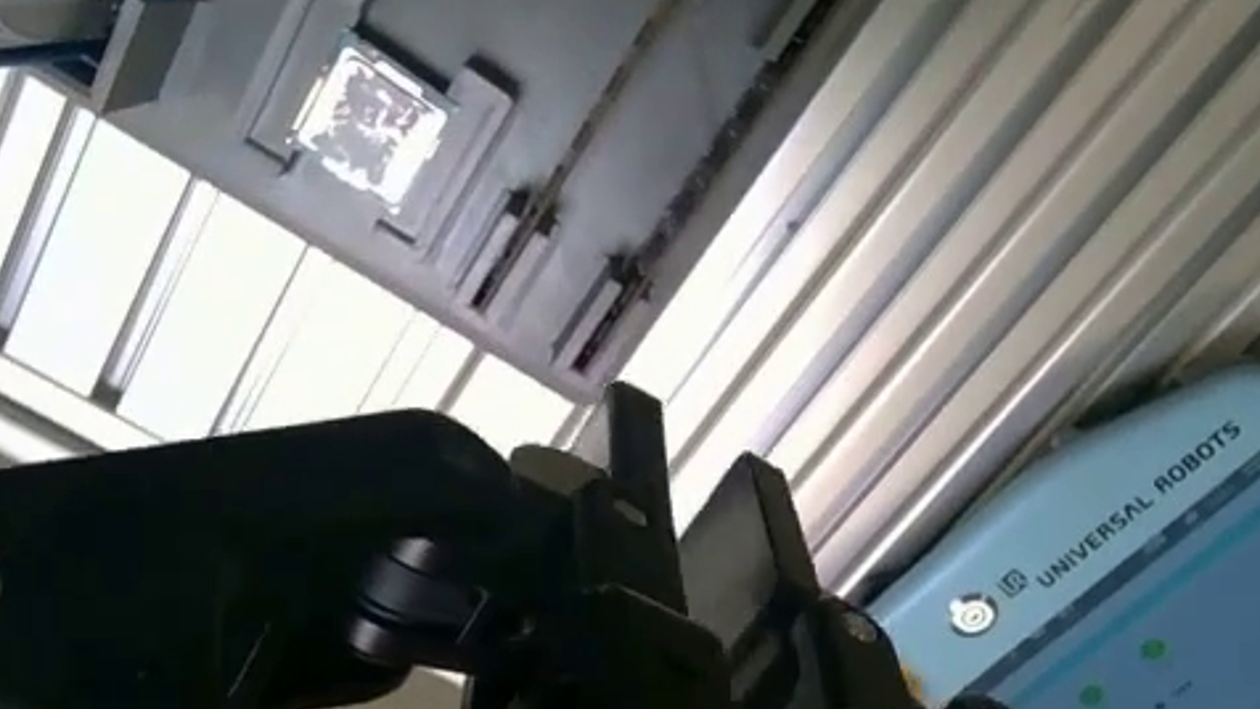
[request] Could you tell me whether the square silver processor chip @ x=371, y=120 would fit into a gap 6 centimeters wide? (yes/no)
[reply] Yes.
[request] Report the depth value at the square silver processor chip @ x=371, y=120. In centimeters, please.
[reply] About 29.8 centimeters.
